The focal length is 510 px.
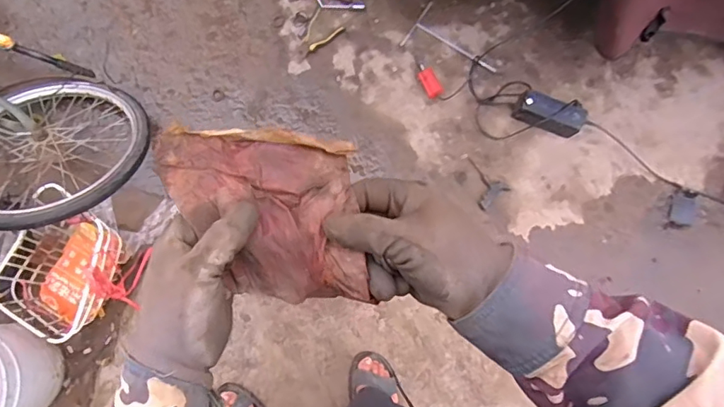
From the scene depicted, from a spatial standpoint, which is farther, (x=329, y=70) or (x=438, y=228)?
(x=329, y=70)

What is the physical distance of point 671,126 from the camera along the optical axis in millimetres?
1725

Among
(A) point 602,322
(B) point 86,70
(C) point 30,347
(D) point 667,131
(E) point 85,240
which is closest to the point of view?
(A) point 602,322

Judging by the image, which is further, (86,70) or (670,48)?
(670,48)

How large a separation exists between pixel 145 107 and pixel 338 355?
0.95 metres

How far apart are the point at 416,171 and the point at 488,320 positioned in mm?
1264

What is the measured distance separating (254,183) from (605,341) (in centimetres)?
25.3

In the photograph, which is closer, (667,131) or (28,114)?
(28,114)

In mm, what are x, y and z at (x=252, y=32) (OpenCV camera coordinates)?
(-359, -549, 1606)

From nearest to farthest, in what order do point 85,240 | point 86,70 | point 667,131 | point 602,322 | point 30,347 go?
point 602,322 → point 30,347 → point 85,240 → point 86,70 → point 667,131

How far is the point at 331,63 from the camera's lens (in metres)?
1.63

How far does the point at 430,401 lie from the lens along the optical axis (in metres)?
1.35

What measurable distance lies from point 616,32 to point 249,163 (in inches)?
51.30

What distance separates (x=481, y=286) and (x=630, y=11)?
1244 mm

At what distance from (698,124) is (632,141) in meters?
0.21

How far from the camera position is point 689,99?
68.58 inches

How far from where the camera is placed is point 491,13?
5.693 feet

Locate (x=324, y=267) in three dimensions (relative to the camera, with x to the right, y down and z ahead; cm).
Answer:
(-3.0, 4.8, 37.9)

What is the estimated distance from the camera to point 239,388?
1.28 m

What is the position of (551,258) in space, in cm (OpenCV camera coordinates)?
(53.6, 16.4, 161.7)

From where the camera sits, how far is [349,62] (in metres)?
1.64

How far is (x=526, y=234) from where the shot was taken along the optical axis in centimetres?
162.2

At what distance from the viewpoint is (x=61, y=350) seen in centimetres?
128.9
